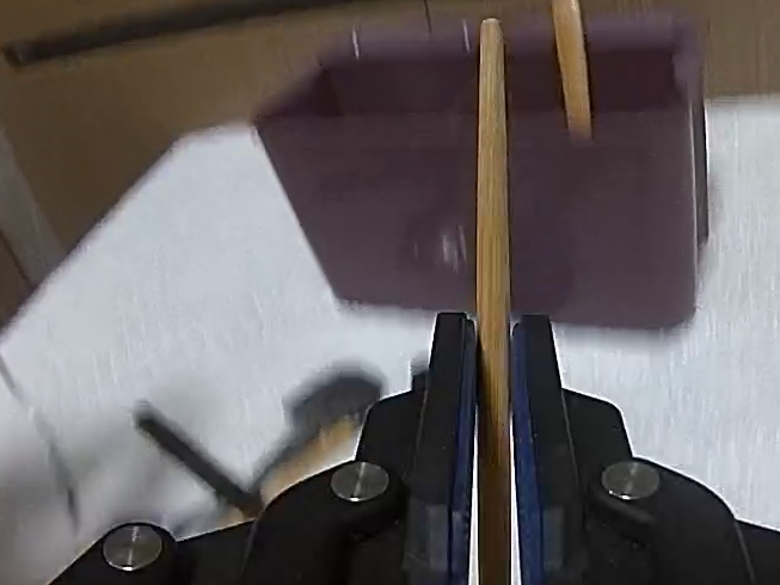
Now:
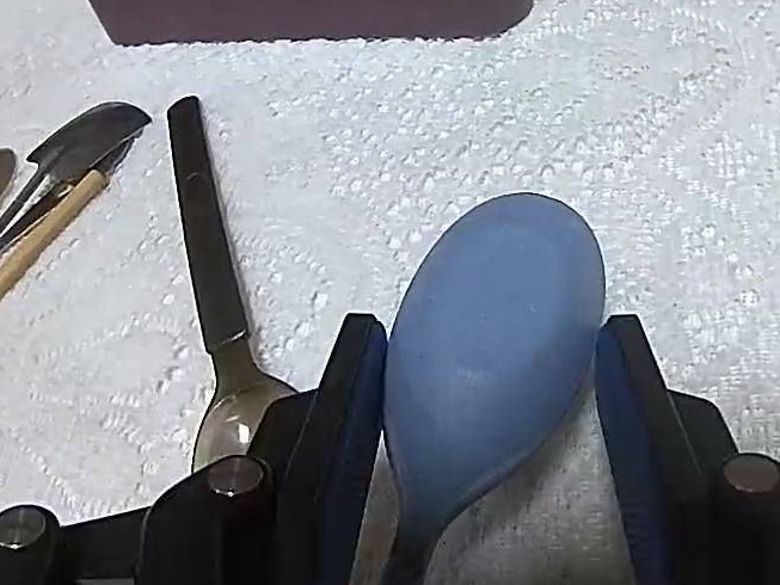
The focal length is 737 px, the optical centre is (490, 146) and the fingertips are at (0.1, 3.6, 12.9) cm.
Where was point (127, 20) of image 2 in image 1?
[351, 284]
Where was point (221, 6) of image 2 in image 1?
[432, 278]
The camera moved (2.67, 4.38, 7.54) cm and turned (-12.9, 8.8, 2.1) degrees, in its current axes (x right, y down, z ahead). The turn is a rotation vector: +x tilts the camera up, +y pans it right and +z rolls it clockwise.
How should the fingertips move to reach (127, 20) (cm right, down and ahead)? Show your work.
Same point in image 1: (351, 284)
Lens distortion: too large to triangulate
Depth ≈ 25.9 cm
Right of the camera ≈ -14.2 cm
Down from the camera ≈ -4.9 cm
From the fingertips = (right, down, depth) − fingertips = (-14.2, -4.9, 25.9) − (0.1, 3.6, 12.9) = (-14.3, -8.5, 13.0) cm
Between the fingers? no
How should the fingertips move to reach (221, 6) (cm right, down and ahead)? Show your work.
Same point in image 1: (432, 278)
Lens distortion: too large to triangulate
Depth ≈ 24.4 cm
Right of the camera ≈ -9.5 cm
Down from the camera ≈ -4.9 cm
From the fingertips = (right, down, depth) − fingertips = (-9.5, -4.9, 24.4) − (0.1, 3.6, 12.9) = (-9.6, -8.5, 11.5) cm
Between the fingers? no
